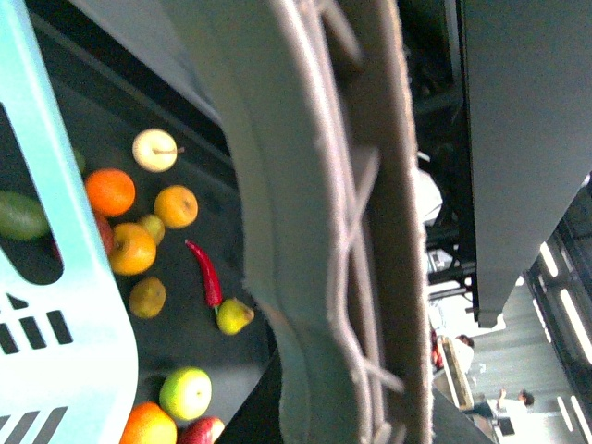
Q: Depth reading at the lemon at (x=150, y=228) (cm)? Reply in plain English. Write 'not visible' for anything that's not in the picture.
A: About 58.6 cm.
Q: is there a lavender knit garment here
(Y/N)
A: N.
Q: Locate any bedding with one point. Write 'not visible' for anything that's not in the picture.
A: not visible
